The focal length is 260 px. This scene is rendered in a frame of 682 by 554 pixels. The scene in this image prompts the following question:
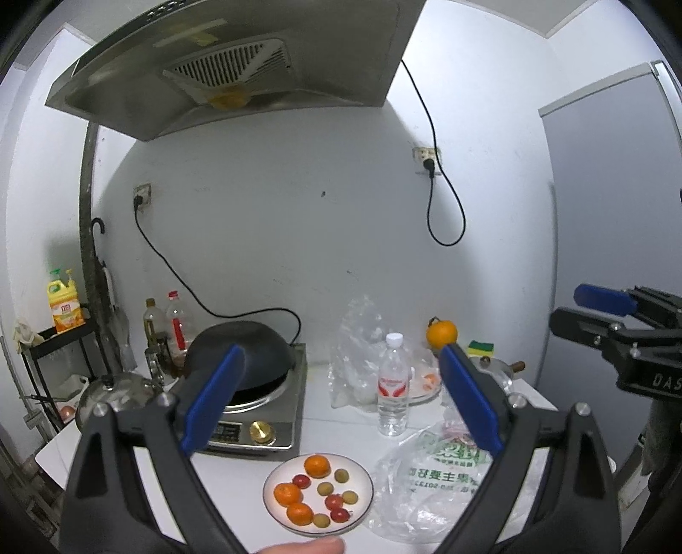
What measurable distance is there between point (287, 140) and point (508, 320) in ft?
3.27

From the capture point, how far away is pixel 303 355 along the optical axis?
737 millimetres

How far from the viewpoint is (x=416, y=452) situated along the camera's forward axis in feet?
1.29

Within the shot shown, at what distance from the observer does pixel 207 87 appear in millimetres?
495

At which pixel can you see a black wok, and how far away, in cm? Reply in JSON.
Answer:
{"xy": [255, 345], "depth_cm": 58.6}

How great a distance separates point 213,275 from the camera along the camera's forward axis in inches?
30.94

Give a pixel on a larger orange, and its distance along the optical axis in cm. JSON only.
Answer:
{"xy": [442, 335], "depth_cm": 70.6}

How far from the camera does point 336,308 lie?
80.7 cm

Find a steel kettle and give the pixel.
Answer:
(111, 396)

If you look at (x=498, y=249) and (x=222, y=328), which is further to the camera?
(x=498, y=249)

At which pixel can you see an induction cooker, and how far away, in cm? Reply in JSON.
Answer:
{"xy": [255, 431], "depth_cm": 38.6}

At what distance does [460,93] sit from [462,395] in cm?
101.1

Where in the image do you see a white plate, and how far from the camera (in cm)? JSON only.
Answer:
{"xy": [273, 479], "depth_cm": 33.4}

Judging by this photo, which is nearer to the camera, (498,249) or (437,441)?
(437,441)

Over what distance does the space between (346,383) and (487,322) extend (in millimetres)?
581

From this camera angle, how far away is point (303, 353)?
2.544 feet

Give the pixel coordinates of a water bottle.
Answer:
(392, 383)

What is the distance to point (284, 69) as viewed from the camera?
54.0 cm

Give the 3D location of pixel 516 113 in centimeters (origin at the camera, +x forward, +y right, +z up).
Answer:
(70.5, 70.5, 64.2)

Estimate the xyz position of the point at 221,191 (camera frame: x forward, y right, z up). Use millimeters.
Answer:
(747, -378, 267)

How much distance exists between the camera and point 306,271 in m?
0.79

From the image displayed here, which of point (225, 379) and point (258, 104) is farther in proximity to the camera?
point (258, 104)

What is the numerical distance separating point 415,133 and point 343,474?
0.91 meters
